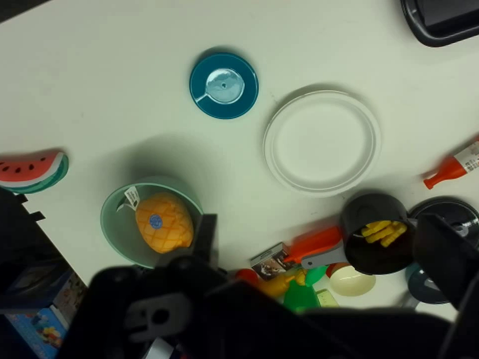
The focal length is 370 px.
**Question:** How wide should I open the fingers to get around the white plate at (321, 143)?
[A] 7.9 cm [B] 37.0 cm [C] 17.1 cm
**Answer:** C

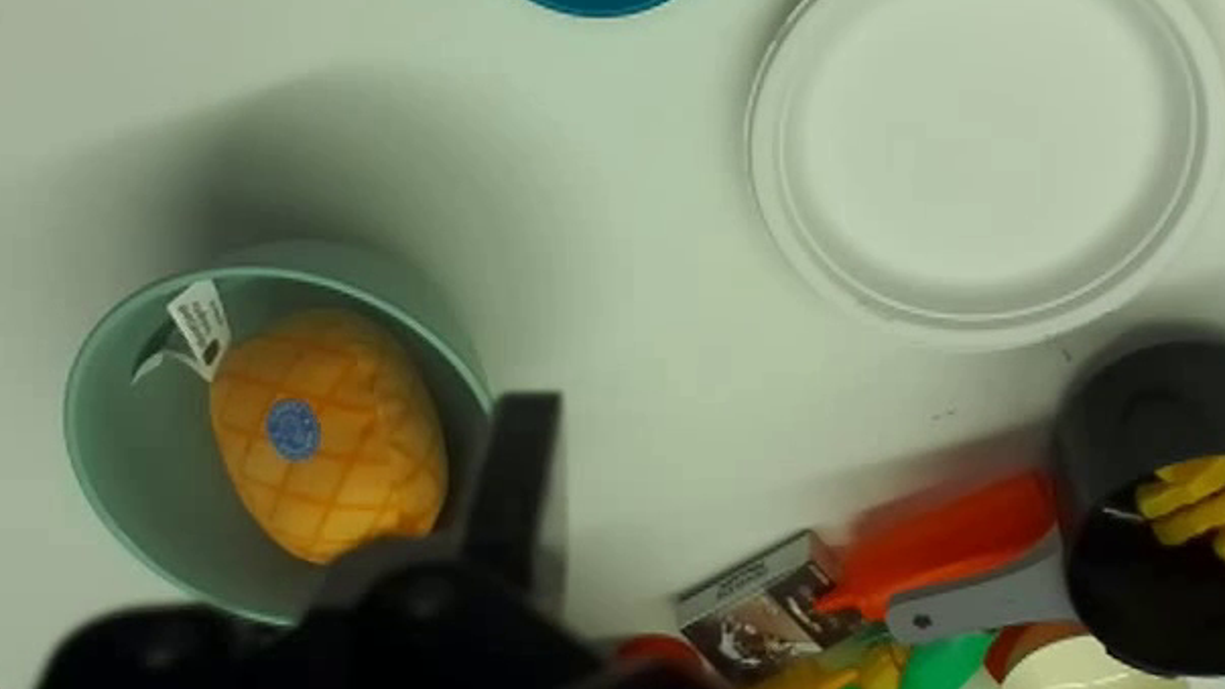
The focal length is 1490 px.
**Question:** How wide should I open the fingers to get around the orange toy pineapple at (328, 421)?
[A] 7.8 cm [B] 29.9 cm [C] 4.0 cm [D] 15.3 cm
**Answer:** A

